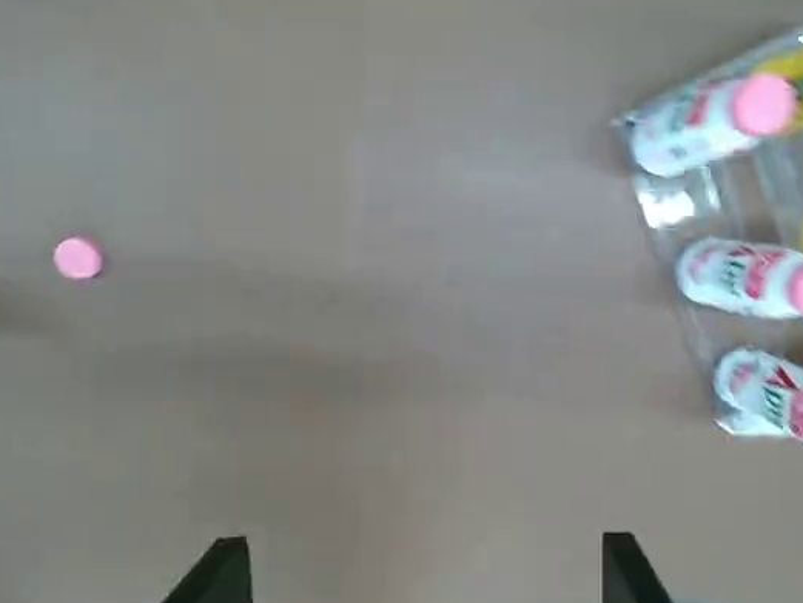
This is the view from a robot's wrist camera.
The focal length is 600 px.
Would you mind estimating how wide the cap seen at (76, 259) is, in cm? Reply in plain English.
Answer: Measured across, the cap seen at (76, 259) comes to 5.0 centimetres.
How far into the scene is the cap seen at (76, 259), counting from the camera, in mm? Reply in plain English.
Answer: Measured from the camera, the cap seen at (76, 259) is 588 millimetres away.
